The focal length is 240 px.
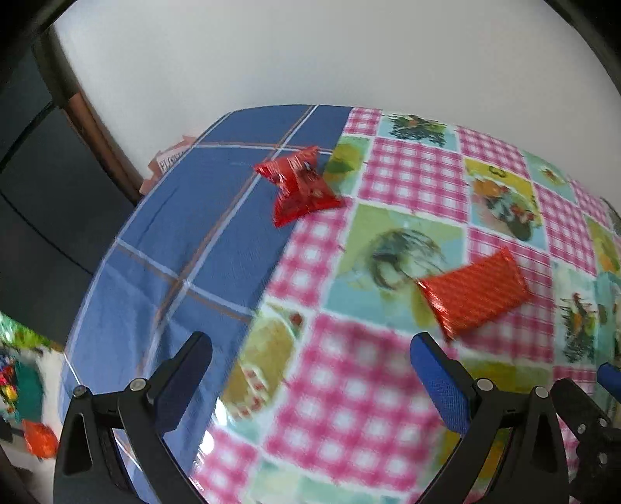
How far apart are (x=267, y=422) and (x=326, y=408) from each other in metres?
0.047

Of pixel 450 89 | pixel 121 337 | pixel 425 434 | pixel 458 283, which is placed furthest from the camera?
pixel 450 89

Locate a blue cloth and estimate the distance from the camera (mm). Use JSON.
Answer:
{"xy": [186, 240], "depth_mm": 252}

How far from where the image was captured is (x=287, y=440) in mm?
143

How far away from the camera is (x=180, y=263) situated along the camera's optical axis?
0.236 meters

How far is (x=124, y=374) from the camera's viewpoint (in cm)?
17.9

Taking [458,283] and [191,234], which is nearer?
[458,283]

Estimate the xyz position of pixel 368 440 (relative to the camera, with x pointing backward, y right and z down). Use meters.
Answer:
(-0.135, 0.043, 0.126)

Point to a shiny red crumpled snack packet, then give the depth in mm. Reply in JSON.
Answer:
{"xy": [300, 186], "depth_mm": 214}

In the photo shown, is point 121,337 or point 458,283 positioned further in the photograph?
point 121,337

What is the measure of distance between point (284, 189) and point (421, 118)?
0.872 ft

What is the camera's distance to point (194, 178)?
313 millimetres

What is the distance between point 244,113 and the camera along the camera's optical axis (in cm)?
40.7

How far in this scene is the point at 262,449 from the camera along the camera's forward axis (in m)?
0.141

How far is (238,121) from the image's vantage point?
0.389 meters

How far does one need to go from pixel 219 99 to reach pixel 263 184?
1.246 ft

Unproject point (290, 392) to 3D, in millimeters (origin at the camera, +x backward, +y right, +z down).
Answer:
(-162, -14, 95)

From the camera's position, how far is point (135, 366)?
182mm

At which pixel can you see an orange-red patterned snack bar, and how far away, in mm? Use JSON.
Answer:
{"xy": [475, 292], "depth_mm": 163}

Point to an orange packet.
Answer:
(40, 442)

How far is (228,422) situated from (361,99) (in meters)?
0.483
